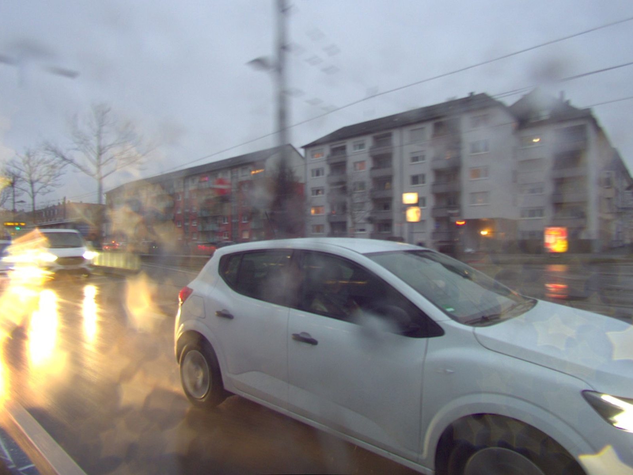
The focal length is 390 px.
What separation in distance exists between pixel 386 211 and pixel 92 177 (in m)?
36.7

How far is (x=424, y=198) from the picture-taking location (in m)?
46.1

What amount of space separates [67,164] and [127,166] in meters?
2.79

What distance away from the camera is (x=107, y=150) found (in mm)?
20763

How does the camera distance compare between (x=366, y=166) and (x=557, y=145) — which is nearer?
(x=557, y=145)

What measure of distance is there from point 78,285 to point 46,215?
57.8 m

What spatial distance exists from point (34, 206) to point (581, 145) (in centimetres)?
5068

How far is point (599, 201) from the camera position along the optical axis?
158 feet

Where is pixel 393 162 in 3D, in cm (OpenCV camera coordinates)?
(943, -890, 4855)

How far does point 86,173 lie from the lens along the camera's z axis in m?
20.2

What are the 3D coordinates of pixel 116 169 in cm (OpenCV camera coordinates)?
(-1075, -358, 2100)

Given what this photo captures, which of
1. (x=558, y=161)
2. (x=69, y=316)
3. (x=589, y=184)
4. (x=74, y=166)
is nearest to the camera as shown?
(x=69, y=316)

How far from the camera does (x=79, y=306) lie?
50.4 ft

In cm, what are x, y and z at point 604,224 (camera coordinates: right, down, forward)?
(3621, -161, 5054)

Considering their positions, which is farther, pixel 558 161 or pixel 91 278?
pixel 558 161

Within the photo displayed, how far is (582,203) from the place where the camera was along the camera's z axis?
4271cm

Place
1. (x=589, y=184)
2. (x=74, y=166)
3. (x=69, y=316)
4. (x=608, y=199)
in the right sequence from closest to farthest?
(x=69, y=316) < (x=74, y=166) < (x=589, y=184) < (x=608, y=199)

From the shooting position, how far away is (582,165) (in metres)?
43.0

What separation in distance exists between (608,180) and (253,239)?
62.4m

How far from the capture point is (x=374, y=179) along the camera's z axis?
50976mm

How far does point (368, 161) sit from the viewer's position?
50.9m

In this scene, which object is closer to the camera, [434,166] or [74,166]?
[74,166]

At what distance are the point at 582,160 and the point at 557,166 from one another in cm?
231
